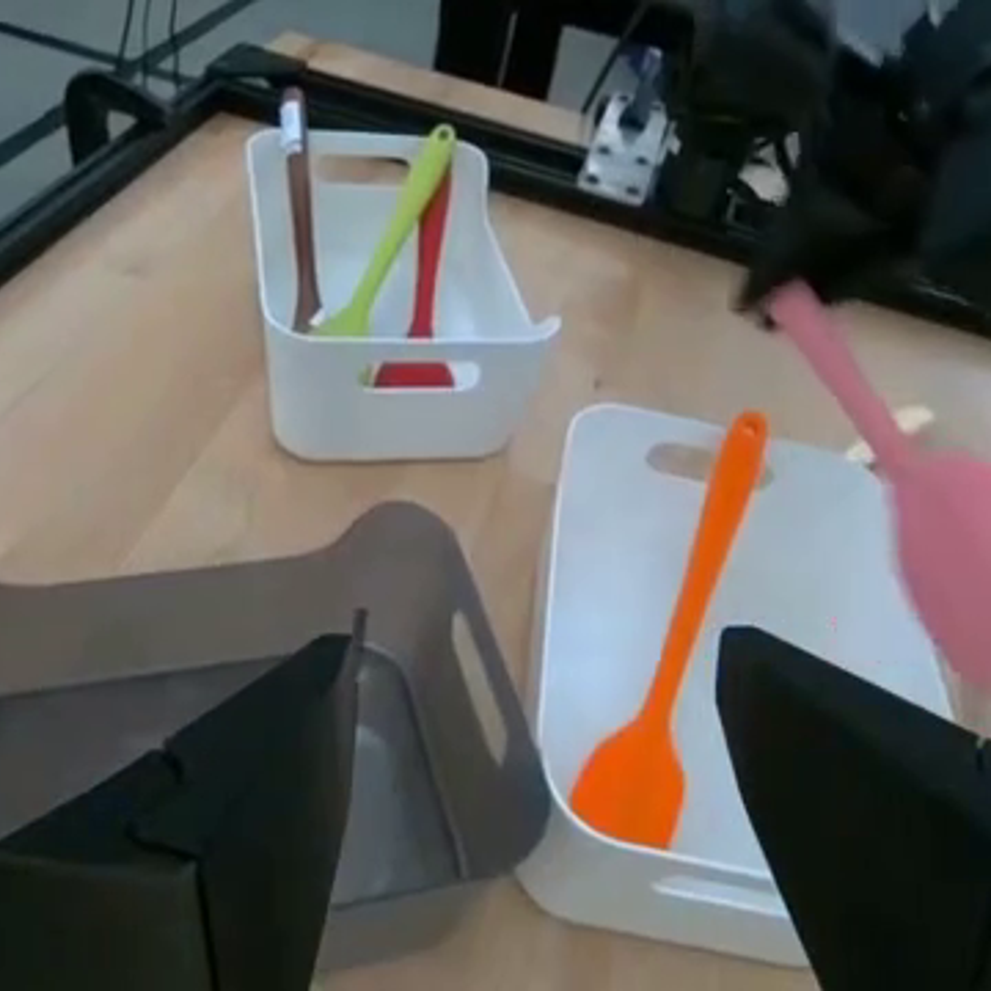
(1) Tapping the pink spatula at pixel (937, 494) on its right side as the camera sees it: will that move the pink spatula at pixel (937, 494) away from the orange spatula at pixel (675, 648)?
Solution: No.
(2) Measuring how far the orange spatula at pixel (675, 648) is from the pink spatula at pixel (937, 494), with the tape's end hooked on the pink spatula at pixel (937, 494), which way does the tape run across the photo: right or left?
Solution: Left.
